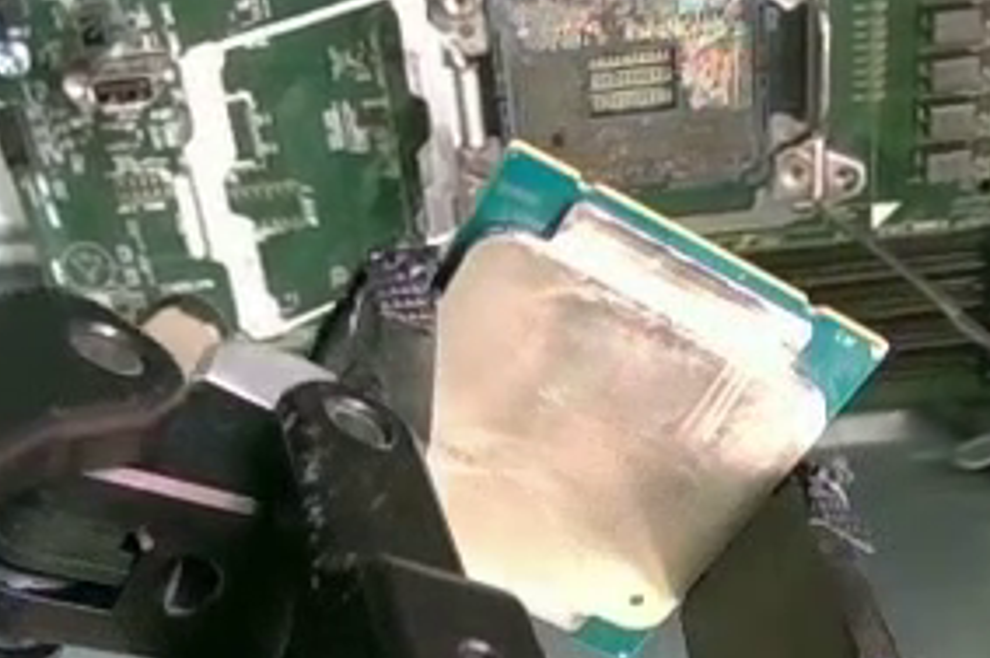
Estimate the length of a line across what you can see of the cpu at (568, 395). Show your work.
Physical size ~ 3.9 cm
Edges: (436, 320), (755, 503)
Size in pixels = sqrt((755 - 436)**2 + (503 - 320)**2) = 368 px
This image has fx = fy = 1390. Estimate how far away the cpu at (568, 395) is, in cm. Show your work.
Depth = focal length * physical size / size in pixels = 1390 * 3.9 / 368 = 14.7 cm
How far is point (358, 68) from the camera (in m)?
0.304
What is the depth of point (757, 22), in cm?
29.2
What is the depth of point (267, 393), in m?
0.119
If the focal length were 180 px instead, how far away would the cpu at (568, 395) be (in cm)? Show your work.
Depth = focal length * physical size / size in pixels = 180 * 3.9 / 368 = 1.9 cm
